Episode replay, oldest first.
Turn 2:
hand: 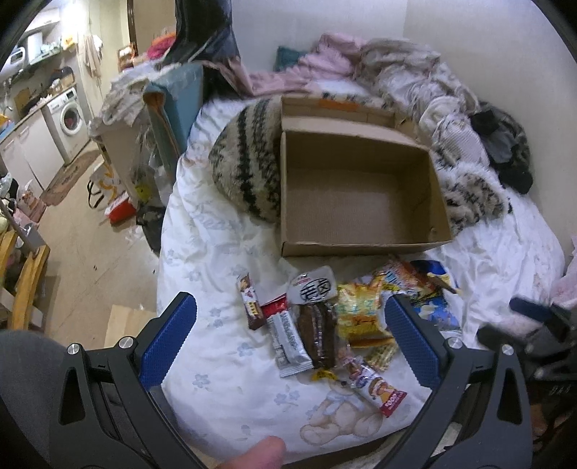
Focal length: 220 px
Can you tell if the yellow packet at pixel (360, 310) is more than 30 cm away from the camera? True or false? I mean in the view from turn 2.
false
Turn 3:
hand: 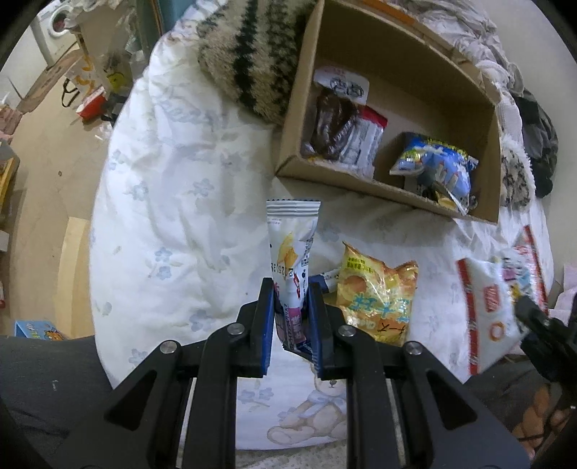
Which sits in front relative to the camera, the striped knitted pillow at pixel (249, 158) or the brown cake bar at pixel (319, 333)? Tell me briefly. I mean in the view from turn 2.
The closer one is the brown cake bar.
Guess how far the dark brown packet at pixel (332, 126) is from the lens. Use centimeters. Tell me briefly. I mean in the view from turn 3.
The camera is 21.3 cm from the dark brown packet at pixel (332, 126).
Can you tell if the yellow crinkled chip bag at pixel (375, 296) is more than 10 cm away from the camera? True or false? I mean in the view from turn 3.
true
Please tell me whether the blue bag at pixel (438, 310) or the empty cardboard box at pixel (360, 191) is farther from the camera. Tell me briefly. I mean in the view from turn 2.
That would be the empty cardboard box.
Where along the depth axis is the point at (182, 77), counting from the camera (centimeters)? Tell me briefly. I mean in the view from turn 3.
Its depth is about 22.7 cm.
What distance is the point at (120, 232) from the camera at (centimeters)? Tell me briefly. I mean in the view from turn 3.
17.1 cm, roughly.
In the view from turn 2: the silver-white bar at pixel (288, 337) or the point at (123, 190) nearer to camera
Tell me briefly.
The silver-white bar at pixel (288, 337) is closest.
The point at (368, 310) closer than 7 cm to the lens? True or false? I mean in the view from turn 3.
false
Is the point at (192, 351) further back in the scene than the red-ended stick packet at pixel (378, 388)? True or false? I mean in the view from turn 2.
true
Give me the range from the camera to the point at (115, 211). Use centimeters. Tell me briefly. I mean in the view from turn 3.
Roughly 17.6 cm.
